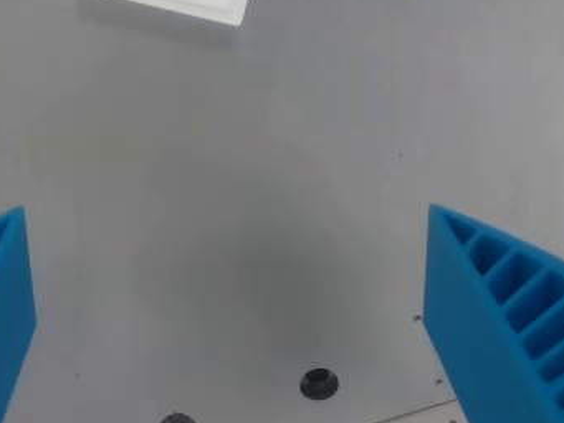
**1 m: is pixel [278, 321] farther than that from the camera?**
No.

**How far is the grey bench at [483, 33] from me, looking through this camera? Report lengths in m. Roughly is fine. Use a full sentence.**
The depth of the grey bench at [483, 33] is 0.40 m.

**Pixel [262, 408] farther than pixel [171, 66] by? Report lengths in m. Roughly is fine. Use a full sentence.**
The depth of pixel [262, 408] minus the depth of pixel [171, 66] comes out to 0.07 m.

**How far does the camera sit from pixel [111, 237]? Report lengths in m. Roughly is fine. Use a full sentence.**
In camera coordinates, pixel [111, 237] has a depth of 0.43 m.

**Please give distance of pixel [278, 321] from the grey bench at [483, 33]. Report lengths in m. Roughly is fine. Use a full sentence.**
The direct distance between pixel [278, 321] and the grey bench at [483, 33] works out to 0.15 m.

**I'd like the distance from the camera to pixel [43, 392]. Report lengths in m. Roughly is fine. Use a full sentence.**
The camera is separated from pixel [43, 392] by 0.46 m.

